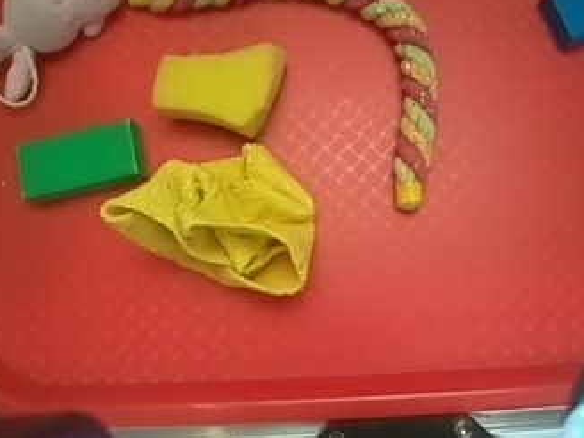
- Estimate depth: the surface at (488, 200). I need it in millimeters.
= 289
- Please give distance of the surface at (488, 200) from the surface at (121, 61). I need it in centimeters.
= 20.1
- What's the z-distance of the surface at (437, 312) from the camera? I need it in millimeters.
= 285
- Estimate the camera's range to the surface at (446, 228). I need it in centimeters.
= 29.0
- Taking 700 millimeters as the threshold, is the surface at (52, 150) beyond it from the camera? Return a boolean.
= false
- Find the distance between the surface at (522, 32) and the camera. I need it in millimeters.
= 298
